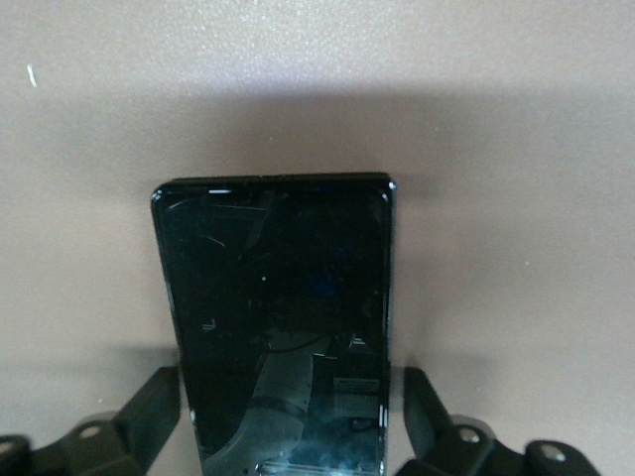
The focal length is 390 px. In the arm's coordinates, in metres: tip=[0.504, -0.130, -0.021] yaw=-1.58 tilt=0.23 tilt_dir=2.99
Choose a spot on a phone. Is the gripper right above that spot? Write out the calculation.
Phone: pixel (276, 262)
Where the gripper would land: (294, 379)
Gap right in the picture ≈ -0.002 m
Gap up in the picture ≈ 0.065 m
Picture right, in the arm's axes = (cos(yaw), sin(yaw)) = (cos(-1.58), sin(-1.58)) = (-0.009, -1.000)
Picture up, in the arm's axes = (-sin(yaw), cos(yaw)) = (1.000, -0.009)
Move = gap right * picture right + gap up * picture up = -0.002 * (-0.009, -1.000) + 0.065 * (1.000, -0.009) = (0.065, 0.001) m
Target = tip + move = (0.504, -0.130) + (0.065, 0.001) = (0.569, -0.129) m
Length of the move = sqrt(0.065^2 + 0.001^2) = 0.065 m
Lined up (within 0.02 m)? 0.065 >= 0.02, so no
